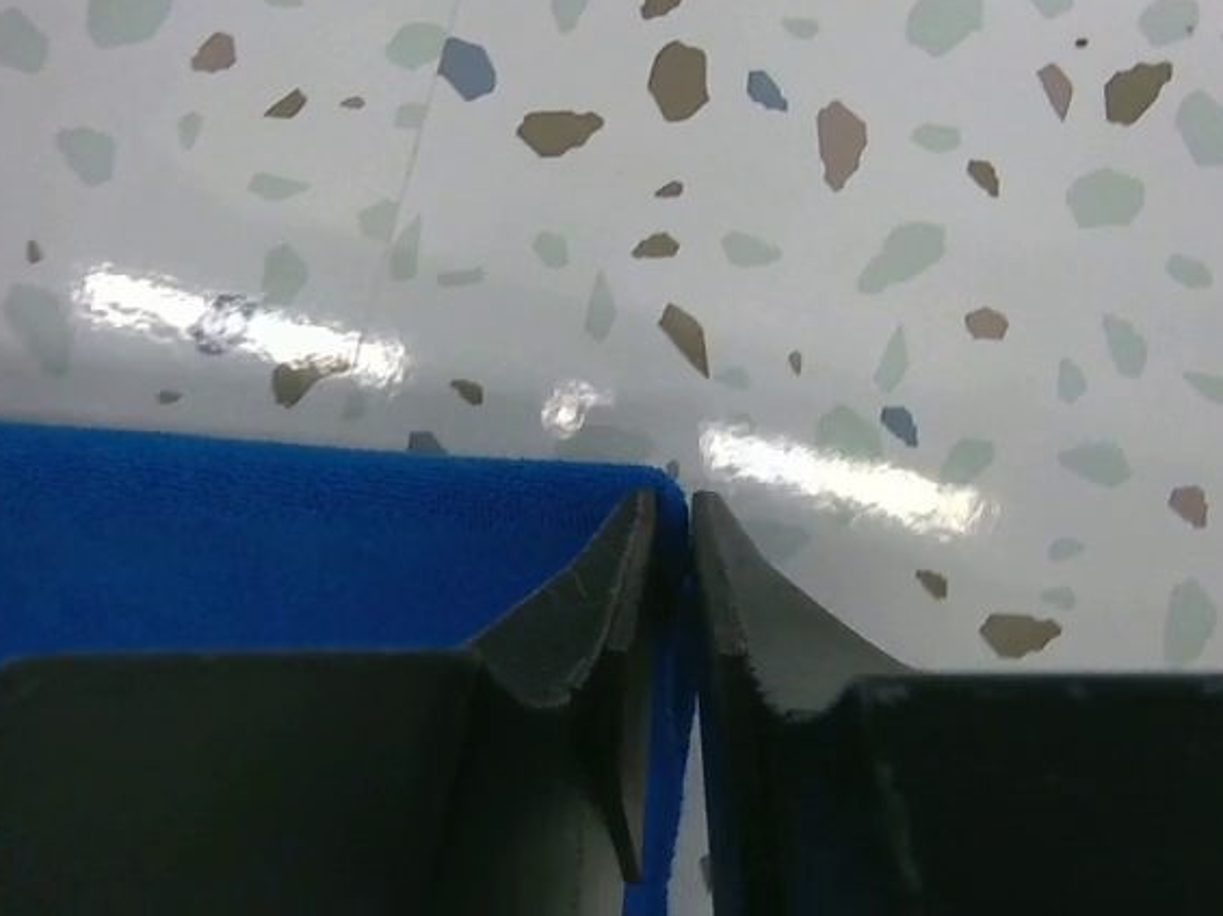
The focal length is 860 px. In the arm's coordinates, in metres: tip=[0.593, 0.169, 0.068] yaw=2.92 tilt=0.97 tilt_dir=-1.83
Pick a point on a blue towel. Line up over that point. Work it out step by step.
Blue towel: pixel (115, 542)
Spot straight below the gripper: (663, 506)
Error right in the image ≈ -0.119 m
Error up in the image ≈ -0.007 m
Image right, in the arm's axes = (cos(yaw), sin(yaw)) = (cos(2.92), sin(2.92)) = (-0.976, 0.220)
Image up, in the arm's axes = (-sin(yaw), cos(yaw)) = (-0.220, -0.976)
Move = error right × image right + error up × image up = -0.119 × (-0.976, 0.220) + (-0.007) × (-0.220, -0.976) = (0.118, -0.019) m
New position = tip + move = (0.593, 0.169) + (0.118, -0.019) = (0.711, 0.150) m
Length of the move = √(0.118² + (-0.019)²) = 0.120 m
Lined up before the move (within 0.02 m)? 0.120 ≥ 0.02, so no
